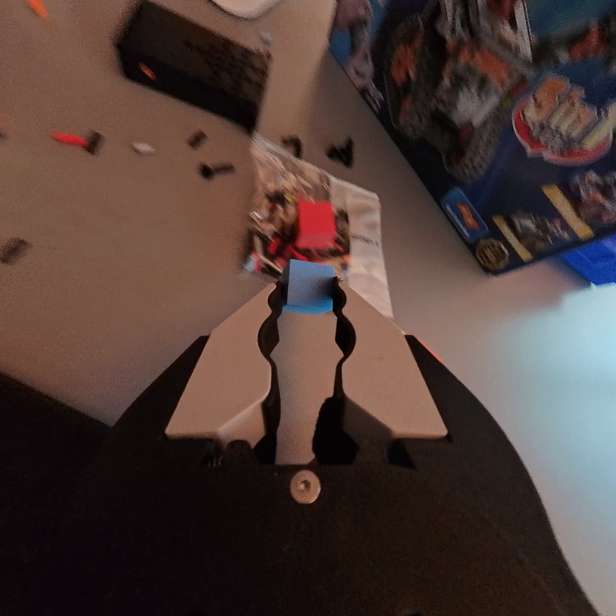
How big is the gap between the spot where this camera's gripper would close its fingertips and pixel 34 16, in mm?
293

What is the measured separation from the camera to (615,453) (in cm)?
26.5

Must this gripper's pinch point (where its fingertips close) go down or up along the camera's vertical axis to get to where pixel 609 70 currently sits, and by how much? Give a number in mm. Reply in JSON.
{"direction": "up", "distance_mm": 123}

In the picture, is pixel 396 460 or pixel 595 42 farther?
pixel 595 42

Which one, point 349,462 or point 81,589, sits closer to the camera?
point 81,589

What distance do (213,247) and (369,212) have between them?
0.145 meters

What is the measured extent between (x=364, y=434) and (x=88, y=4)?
0.371 m

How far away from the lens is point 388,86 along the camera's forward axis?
258mm

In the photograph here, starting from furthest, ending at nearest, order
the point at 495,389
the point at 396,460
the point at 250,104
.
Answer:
the point at 495,389 > the point at 250,104 > the point at 396,460

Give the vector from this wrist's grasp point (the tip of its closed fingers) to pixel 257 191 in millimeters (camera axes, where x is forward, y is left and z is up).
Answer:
(45, 39, 75)

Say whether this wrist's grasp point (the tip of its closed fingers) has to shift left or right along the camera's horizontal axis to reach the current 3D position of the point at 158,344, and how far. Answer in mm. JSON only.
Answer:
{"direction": "left", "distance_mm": 96}

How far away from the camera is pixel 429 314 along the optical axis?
0.786 ft

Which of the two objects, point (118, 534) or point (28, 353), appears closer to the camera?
point (118, 534)

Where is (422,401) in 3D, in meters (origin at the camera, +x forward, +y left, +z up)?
(0.070, -0.031, -0.025)

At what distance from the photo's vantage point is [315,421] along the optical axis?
183 millimetres

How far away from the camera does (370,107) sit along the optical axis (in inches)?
11.33

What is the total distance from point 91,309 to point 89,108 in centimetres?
15.3

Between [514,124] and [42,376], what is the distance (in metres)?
0.354

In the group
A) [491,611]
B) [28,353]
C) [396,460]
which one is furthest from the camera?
[28,353]

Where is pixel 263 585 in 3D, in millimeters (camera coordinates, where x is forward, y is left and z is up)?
(38, 7, -41)

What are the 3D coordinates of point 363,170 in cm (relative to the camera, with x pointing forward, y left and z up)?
(26.1, -5.6, 13.9)

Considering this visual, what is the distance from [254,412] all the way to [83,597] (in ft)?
0.126

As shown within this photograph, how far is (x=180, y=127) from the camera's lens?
20.9cm

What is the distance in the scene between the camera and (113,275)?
0.167 meters

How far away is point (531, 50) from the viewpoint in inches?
6.68

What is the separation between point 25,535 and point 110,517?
123mm

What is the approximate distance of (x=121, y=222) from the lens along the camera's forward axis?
177mm
